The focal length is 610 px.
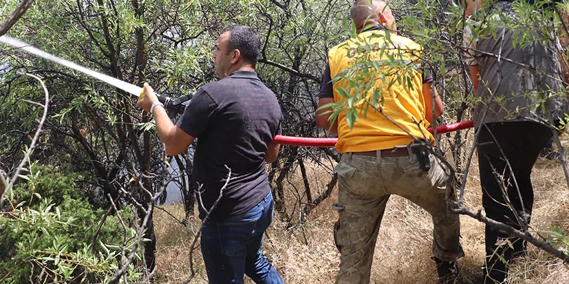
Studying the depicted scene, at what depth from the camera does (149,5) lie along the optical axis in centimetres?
457

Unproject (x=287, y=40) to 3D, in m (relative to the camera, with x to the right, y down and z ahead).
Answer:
(0.03, -0.98, 5.84)

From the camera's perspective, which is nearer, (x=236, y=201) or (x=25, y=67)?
(x=236, y=201)

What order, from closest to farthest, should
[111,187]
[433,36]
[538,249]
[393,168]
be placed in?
[433,36]
[393,168]
[538,249]
[111,187]

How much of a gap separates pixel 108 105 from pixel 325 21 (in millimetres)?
2433

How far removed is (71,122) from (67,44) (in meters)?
1.18

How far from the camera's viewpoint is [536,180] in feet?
19.3

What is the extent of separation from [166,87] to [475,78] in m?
2.82

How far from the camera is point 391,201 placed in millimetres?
6056

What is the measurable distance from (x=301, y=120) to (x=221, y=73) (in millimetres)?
2614

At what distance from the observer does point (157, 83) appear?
4992 millimetres

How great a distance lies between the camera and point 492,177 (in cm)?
345

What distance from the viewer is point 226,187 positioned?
3.23 metres

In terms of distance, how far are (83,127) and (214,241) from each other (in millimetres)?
3254

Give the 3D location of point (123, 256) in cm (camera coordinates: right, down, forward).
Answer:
(-55, 39, 209)

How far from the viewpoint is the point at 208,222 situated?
3249 mm

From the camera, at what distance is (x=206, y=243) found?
3.23 meters

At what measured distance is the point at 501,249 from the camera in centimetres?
363

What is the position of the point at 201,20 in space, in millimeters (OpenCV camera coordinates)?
(-686, -1003, 4983)

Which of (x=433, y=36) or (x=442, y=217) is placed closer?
(x=433, y=36)

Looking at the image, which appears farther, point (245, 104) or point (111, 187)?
point (111, 187)

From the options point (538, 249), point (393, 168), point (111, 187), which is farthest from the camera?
point (111, 187)

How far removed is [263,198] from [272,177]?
300cm
